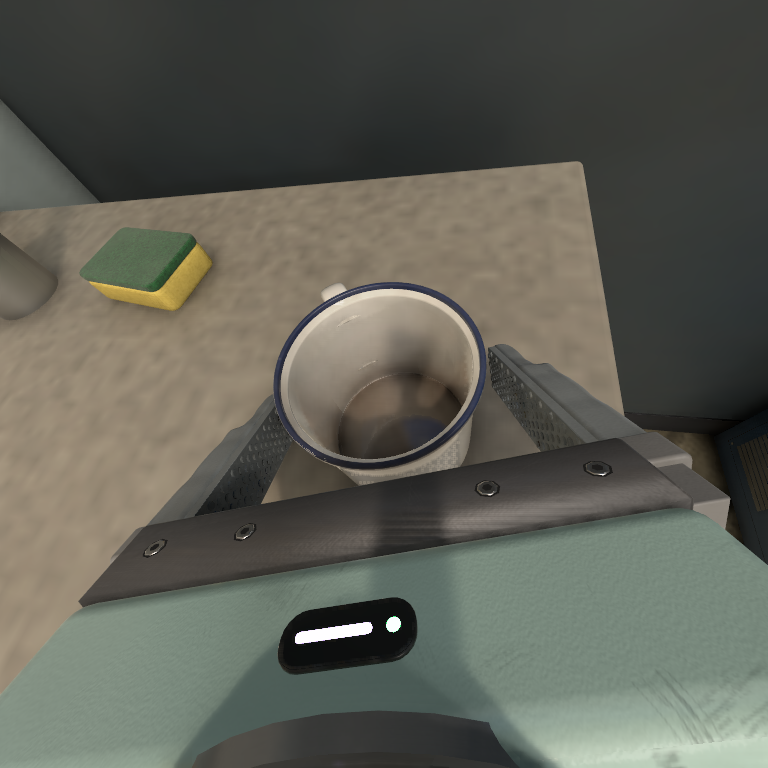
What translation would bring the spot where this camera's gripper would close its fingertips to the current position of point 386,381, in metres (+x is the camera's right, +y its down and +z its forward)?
(-0.001, -0.005, 0.037)

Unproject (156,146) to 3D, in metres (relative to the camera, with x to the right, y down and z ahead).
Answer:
(-0.331, -0.345, 0.492)

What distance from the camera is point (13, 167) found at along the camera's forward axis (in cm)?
48.7

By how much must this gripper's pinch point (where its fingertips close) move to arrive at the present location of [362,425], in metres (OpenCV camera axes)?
(-0.016, 0.023, 0.025)

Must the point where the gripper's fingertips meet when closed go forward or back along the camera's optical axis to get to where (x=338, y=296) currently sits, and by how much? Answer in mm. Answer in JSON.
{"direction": "back", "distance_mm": 26}

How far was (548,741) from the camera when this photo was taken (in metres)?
0.033

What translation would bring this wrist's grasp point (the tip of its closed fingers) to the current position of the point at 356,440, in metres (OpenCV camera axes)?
(-0.019, 0.031, 0.021)

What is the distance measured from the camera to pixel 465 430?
147 millimetres

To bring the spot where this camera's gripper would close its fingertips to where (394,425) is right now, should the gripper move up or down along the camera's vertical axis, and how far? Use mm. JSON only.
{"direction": "down", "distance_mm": 22}

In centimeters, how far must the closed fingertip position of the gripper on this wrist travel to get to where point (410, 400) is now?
3.2

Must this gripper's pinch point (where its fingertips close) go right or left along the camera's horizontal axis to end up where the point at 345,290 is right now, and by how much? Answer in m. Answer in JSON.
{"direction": "left", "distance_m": 0.022}

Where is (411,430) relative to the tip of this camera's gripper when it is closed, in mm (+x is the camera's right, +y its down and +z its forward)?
(14, 25, 18)

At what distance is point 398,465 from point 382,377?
11.3 cm

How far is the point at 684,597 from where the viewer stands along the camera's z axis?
40mm

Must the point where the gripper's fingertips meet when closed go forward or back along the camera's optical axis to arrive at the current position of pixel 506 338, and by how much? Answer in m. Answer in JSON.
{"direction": "forward", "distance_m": 0.039}

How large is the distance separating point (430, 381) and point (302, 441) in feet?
0.363

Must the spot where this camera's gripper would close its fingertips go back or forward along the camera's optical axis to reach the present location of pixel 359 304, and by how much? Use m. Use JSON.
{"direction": "back", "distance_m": 0.021}

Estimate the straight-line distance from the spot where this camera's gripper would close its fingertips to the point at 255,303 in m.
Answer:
0.166

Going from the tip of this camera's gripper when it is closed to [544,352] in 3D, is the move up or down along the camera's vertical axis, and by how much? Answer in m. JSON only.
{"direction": "up", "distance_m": 0.023}

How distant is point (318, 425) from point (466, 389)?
0.258ft
